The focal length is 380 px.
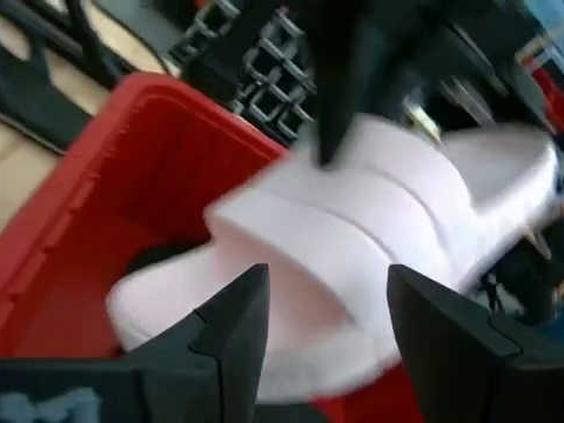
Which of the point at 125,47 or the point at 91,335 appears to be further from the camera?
the point at 125,47

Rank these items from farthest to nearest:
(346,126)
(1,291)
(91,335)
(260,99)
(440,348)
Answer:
(260,99) → (91,335) → (1,291) → (346,126) → (440,348)

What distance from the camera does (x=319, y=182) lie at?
0.501 feet

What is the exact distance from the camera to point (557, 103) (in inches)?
178.89

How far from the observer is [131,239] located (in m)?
0.479

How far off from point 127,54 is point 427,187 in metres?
0.676

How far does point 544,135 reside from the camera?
0.662ft

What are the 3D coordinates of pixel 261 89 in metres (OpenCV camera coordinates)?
(-0.124, -0.741, 2.333)

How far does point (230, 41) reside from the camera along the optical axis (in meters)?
0.539

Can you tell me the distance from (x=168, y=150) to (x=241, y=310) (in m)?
0.365

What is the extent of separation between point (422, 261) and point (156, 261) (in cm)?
38.6

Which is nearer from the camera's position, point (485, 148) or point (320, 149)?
point (320, 149)

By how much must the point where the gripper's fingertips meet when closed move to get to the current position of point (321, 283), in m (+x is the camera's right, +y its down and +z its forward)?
(0.000, 0.004, 0.016)

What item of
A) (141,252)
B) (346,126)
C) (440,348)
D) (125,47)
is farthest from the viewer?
(125,47)

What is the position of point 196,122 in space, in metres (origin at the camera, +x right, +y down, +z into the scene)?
(-0.085, -0.089, 0.386)

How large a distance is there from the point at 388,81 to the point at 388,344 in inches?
4.35

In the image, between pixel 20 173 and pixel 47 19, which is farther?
pixel 47 19

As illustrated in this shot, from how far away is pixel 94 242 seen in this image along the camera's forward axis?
0.447 meters

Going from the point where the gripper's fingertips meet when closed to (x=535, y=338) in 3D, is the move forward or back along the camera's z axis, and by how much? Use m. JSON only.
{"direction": "back", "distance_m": 0.047}

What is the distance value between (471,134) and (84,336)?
38.6 cm

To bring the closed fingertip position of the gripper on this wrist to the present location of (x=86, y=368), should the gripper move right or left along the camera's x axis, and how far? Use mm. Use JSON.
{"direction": "left", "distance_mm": 31}

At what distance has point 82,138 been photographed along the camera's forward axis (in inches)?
10.50

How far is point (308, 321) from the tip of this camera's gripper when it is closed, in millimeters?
23

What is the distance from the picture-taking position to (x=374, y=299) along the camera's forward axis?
0.409 feet

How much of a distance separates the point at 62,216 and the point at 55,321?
19.4 cm

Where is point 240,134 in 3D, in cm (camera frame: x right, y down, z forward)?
(-4.3, -8.0, 40.0)

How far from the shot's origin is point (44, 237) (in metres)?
0.218
